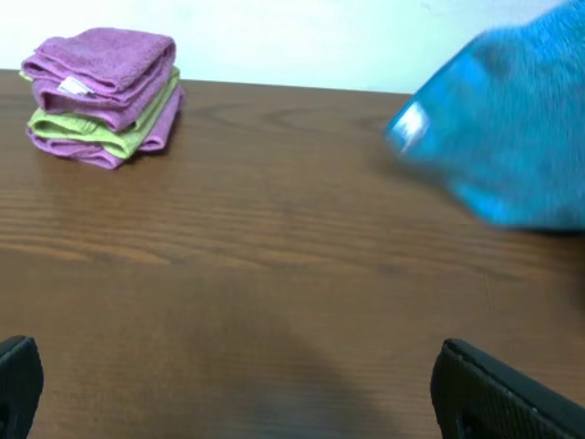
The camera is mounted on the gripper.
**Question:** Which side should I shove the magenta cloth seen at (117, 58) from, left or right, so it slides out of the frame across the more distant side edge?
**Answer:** left

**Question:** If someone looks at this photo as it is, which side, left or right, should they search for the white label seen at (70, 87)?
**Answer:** left

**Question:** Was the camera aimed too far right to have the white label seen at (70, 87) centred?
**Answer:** yes

